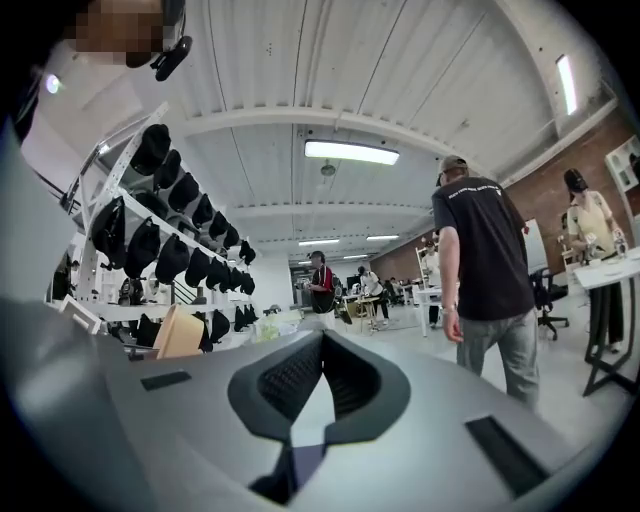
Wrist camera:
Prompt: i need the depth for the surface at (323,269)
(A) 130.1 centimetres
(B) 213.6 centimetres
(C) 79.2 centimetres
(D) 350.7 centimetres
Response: B

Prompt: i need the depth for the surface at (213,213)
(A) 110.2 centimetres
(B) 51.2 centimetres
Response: A

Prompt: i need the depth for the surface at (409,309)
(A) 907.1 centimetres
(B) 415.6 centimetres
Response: B

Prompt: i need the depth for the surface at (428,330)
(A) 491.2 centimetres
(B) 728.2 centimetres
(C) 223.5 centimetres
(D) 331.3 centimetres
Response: C

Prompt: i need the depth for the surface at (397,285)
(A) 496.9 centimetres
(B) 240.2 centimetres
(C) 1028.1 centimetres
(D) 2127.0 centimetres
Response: A

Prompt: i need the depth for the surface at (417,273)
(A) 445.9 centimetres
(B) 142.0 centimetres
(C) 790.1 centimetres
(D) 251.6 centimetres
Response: A

